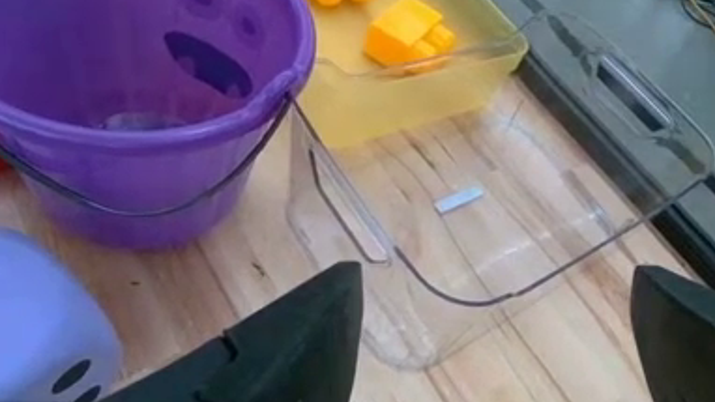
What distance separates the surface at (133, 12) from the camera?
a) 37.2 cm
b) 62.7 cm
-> a
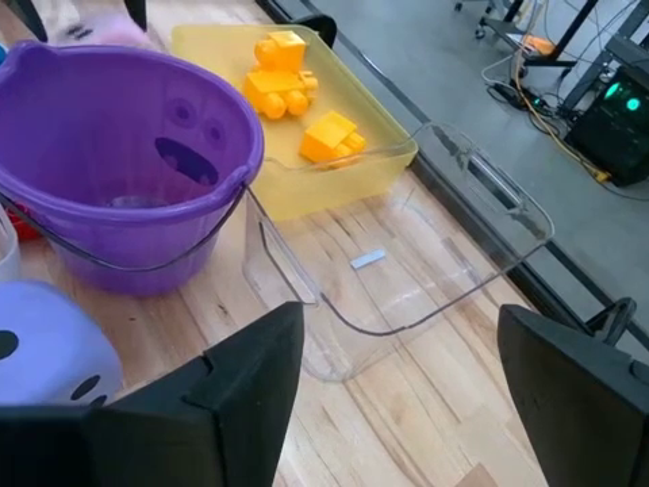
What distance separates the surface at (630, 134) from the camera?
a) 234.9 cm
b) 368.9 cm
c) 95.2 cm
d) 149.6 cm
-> a
